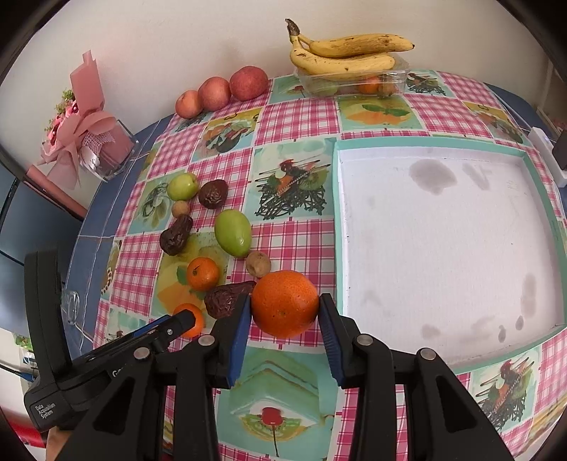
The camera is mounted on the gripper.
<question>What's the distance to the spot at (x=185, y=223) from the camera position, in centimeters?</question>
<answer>25.8 cm from the camera.</answer>
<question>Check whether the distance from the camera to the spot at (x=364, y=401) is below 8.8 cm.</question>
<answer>Yes.</answer>
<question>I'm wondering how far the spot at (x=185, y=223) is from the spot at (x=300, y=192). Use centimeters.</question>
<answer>~14.8 cm</answer>
